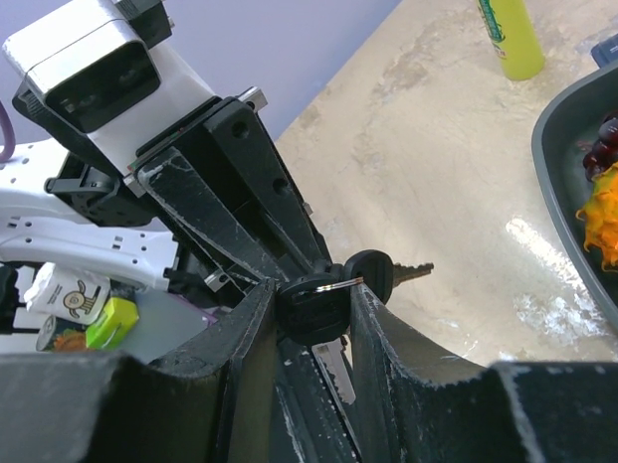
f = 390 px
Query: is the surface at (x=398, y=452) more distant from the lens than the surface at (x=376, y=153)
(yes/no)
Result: no
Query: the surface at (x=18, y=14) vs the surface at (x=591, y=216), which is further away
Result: the surface at (x=18, y=14)
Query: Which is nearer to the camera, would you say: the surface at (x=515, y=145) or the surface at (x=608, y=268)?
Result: the surface at (x=608, y=268)
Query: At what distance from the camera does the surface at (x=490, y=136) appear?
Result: 44.3 centimetres
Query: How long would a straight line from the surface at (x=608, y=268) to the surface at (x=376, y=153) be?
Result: 33.1 centimetres
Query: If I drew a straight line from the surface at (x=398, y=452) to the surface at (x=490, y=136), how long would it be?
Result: 45.2 centimetres
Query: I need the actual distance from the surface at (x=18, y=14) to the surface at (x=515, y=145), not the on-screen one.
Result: 66.1 centimetres
